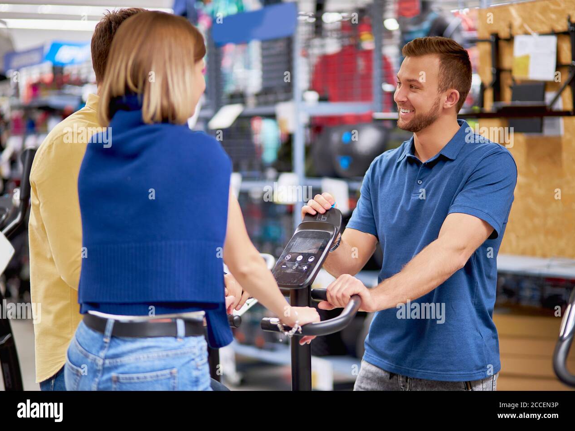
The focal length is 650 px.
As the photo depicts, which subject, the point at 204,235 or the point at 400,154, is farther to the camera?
the point at 400,154

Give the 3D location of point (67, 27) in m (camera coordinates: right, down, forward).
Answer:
(-4.09, -3.50, 12.02)

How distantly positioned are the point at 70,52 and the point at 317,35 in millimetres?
3434

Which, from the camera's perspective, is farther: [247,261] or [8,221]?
[8,221]

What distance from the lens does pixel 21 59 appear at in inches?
297

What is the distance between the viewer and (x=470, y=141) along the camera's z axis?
2008mm

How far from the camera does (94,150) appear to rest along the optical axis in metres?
1.38

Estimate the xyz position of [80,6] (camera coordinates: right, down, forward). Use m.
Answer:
(-3.22, -3.27, 10.09)

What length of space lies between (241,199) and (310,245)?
137 inches

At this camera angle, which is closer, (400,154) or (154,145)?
(154,145)

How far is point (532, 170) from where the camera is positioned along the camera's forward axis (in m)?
3.34

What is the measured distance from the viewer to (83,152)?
5.34ft

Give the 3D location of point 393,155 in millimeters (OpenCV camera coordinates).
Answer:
(357, -203, 2183)

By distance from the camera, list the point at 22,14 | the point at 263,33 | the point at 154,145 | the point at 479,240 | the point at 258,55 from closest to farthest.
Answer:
the point at 154,145 < the point at 479,240 < the point at 263,33 < the point at 258,55 < the point at 22,14

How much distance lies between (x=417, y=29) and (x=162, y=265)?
116 inches

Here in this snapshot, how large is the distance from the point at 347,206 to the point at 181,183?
3018 mm

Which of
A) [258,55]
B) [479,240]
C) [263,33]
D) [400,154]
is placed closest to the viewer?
[479,240]

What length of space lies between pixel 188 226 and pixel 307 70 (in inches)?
153

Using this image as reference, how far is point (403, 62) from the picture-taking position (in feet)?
6.92

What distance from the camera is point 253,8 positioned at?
219 inches

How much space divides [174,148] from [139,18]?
297mm

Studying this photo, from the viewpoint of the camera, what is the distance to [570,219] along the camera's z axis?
320 centimetres

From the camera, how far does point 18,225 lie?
7.91 ft
